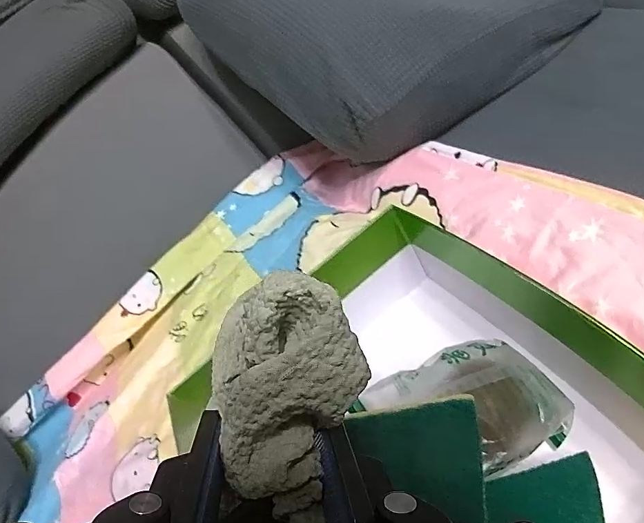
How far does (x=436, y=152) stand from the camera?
0.433 metres

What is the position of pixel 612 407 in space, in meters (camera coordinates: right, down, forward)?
(0.146, 0.065, 0.165)

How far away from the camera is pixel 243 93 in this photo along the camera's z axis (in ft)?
1.930

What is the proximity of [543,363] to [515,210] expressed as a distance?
0.152 metres

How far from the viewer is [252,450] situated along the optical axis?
3.65 inches

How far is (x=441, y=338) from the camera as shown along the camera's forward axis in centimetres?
27.4

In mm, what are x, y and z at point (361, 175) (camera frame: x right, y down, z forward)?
(49, -106, 517)

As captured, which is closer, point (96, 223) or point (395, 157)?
point (395, 157)

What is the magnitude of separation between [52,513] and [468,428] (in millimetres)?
505

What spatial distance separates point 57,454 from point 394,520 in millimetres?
603

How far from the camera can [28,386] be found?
1.745ft

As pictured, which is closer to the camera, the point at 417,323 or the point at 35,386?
the point at 417,323

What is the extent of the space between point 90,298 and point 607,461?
62.0 centimetres

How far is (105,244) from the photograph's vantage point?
21.55 inches

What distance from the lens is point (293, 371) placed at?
0.096 metres

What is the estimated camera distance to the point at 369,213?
1.547ft

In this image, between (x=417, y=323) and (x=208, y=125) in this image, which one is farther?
(x=208, y=125)
